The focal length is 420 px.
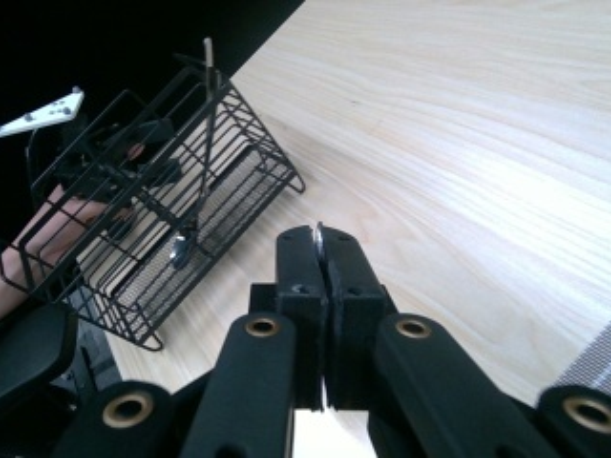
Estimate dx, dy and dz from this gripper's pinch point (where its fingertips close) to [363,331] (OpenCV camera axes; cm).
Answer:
(1.2, 1.3, -3.4)

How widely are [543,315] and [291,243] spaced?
19.8 centimetres

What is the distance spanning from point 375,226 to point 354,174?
6.0 centimetres

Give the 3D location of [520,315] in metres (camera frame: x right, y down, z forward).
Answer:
(0.124, 0.050, 0.250)

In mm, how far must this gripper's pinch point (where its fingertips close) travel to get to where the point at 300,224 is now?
254

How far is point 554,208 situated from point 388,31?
0.28m

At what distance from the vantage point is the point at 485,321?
0.26 meters

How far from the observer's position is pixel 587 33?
0.33m

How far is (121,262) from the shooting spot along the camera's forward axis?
18.03 inches

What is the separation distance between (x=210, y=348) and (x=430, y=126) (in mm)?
259

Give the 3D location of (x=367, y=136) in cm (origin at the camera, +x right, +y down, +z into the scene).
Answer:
(5.6, -8.4, 38.4)

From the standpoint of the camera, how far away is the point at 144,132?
46.7 centimetres

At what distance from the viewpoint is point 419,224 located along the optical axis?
31.2 cm

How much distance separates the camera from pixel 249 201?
1.354 ft

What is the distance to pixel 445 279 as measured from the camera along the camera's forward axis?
0.28 m

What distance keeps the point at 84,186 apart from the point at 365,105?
286mm

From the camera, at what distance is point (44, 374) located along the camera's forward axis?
36.8cm

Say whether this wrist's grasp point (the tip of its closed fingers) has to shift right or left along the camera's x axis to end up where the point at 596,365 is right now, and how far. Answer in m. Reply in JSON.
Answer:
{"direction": "right", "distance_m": 0.148}

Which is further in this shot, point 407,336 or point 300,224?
point 300,224

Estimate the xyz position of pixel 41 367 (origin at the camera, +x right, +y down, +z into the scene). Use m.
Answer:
(-0.248, 0.130, 0.369)

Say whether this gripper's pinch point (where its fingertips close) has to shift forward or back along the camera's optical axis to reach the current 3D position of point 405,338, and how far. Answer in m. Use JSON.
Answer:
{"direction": "back", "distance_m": 0.042}

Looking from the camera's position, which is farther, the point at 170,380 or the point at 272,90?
the point at 272,90

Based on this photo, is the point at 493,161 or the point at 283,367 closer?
the point at 283,367

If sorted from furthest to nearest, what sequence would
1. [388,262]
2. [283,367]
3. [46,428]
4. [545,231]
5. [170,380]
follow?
[46,428] → [170,380] → [388,262] → [545,231] → [283,367]

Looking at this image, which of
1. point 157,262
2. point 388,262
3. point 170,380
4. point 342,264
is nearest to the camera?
point 342,264

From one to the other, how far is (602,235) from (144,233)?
40.6 centimetres

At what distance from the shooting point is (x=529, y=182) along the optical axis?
290mm
